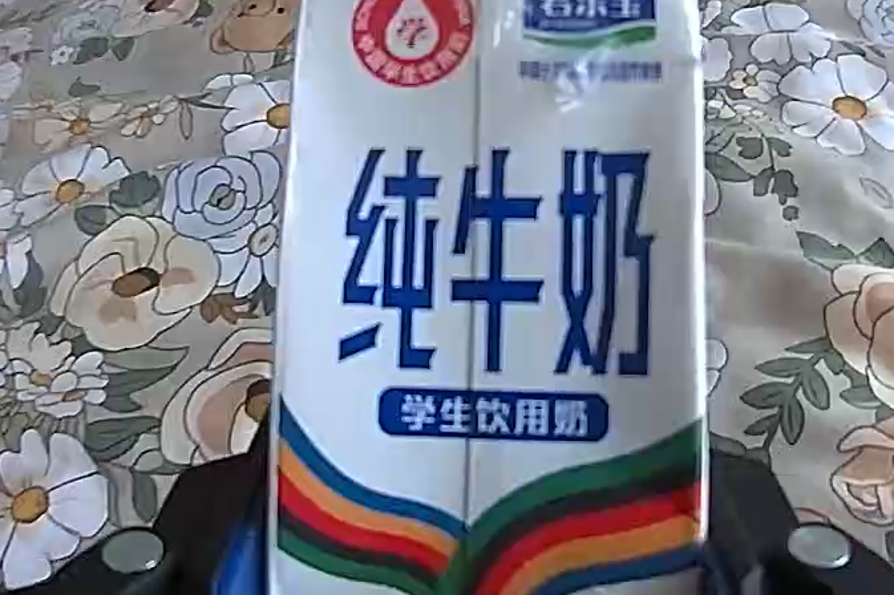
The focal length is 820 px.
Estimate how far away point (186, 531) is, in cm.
8.0
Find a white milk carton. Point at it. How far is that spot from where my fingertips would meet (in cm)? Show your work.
Where the fingertips would meet: pixel (478, 424), depth ~ 12.9 cm
White milk carton: pixel (484, 505), depth ~ 8.0 cm
Ahead = object depth - fingertip depth = 8.0 - 12.9 = -4.9 cm
Right of the fingertips ~ 0.0 cm
Down from the fingertips ~ -0.5 cm
Distance = sqrt(ahead**2 + right**2 + down**2) = sqrt((-4.9)**2 + 0.0**2 + (-0.5)**2) = 4.9 cm
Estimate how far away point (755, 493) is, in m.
0.08
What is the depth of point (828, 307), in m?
0.33
